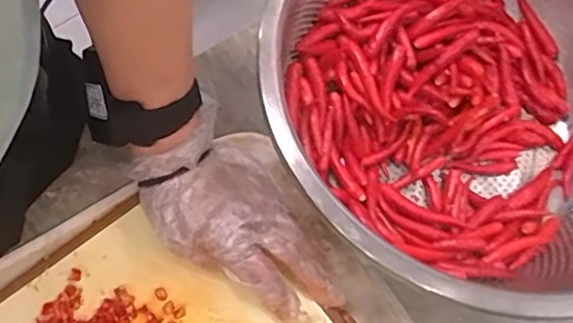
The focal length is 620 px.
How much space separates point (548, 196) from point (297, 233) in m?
0.204

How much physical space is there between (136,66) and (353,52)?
0.633ft

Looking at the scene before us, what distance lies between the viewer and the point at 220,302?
442 mm

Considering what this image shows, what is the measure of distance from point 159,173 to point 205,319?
108 millimetres

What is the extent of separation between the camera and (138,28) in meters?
0.324

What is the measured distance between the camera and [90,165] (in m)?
0.476

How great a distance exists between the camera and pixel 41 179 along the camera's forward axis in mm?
416

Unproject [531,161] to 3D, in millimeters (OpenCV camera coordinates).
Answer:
(180, -1, 520)

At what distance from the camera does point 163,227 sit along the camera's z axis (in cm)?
41.5

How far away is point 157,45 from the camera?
1.108 ft

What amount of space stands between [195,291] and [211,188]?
0.081 metres

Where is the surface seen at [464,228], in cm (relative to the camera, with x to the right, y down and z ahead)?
(12.1, 4.7, 47.9)

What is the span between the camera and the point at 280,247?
0.425 metres

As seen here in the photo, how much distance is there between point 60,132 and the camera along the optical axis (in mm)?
425

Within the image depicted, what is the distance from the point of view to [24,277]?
16.74 inches

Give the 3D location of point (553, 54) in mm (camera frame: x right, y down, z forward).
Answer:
(199, -83, 525)

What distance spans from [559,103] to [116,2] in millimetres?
362

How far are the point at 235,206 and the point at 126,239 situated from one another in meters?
0.097
